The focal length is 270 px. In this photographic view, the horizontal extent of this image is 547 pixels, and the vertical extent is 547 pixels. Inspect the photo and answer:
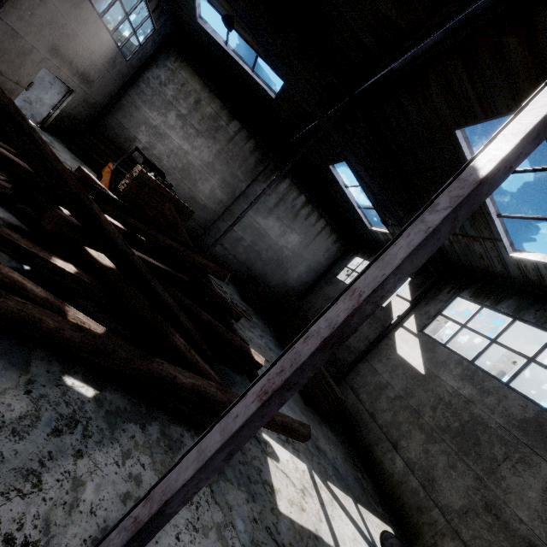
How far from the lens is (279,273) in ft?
61.7

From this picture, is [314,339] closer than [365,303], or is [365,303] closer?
[365,303]

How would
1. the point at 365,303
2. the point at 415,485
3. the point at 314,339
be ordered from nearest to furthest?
the point at 365,303 → the point at 314,339 → the point at 415,485

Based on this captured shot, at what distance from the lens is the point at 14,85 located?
9070mm

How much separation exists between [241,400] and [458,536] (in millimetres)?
8308

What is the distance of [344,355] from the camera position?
42.4 feet

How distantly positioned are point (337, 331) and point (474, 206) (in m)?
1.12

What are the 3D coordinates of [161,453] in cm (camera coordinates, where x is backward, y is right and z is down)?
(-363, -148, 239)

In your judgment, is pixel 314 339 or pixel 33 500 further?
pixel 33 500

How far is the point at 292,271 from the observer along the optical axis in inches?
747

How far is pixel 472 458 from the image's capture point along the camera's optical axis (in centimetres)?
717

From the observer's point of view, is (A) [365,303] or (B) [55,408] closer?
(A) [365,303]

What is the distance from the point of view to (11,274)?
11.4 ft

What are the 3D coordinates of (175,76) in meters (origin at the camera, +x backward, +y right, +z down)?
(-14.66, -5.25, -10.56)

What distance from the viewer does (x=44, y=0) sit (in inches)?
308

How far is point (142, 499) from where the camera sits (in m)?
1.96

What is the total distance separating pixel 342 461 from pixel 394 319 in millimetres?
6177

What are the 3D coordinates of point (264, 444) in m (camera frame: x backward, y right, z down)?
(-5.64, -0.19, 3.52)

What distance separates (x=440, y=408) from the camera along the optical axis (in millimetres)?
8500

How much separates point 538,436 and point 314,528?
5.96 metres

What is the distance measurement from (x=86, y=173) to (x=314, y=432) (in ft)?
30.2

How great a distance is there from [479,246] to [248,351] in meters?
8.76

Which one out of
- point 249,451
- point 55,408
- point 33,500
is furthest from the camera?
point 249,451
